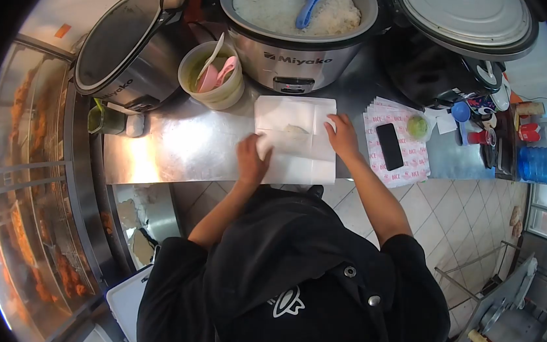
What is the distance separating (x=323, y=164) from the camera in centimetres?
62.7

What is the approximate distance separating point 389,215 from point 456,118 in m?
0.71

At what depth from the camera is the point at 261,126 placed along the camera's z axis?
635 mm

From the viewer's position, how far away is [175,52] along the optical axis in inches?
18.51

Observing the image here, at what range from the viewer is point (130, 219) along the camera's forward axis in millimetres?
1402

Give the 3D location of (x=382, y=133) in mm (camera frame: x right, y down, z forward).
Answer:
(382, -140, 629)

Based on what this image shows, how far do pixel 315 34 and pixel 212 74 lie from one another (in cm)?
29.8

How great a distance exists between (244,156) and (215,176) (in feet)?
0.61

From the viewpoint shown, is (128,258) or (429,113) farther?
(128,258)

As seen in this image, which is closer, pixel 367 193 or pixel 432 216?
pixel 367 193

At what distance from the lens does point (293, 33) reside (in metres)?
0.40

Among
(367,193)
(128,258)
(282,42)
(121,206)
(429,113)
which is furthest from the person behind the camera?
(121,206)

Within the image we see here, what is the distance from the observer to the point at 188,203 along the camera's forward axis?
1.50 metres

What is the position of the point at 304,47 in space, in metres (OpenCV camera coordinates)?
(0.056, -0.244, 0.339)

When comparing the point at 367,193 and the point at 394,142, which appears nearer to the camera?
the point at 367,193

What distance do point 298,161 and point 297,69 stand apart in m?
0.28

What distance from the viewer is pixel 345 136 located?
1.717 feet

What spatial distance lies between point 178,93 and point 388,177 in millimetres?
819

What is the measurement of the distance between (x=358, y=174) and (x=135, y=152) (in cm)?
79.1

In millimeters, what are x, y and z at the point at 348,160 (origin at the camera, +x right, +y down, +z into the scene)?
(199, -31, 510)

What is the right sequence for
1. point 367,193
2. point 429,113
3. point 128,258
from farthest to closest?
point 128,258 > point 429,113 > point 367,193

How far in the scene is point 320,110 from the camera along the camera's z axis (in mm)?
626

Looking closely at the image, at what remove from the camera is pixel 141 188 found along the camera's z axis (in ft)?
4.36
